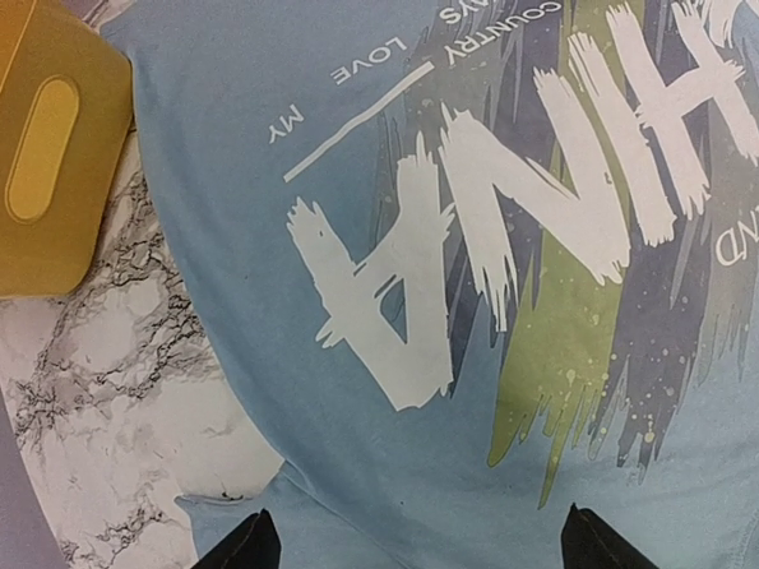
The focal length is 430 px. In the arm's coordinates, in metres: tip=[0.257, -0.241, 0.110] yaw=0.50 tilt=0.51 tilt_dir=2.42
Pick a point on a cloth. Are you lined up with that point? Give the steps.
Cloth: at (491, 243)
Spot straight below the gripper: (461, 440)
Gap right in the image ≈ 0.015 m
Gap up in the image ≈ 0.088 m
Image right, in the arm's axes = (cos(yaw), sin(yaw)) = (cos(0.50), sin(0.50)) = (0.878, 0.479)
Image up, in the arm's axes = (-sin(yaw), cos(yaw)) = (-0.479, 0.878)
Move = gap right × image right + gap up × image up = 0.015 × (0.878, 0.479) + 0.088 × (-0.479, 0.878) = (-0.029, 0.084) m
New position = tip + move = (0.257, -0.241) + (-0.029, 0.084) = (0.228, -0.157) m
Length of the move = √((-0.029)² + 0.084²) = 0.089 m
Lined up (within 0.02 m)? 0.089 ≥ 0.02, so no
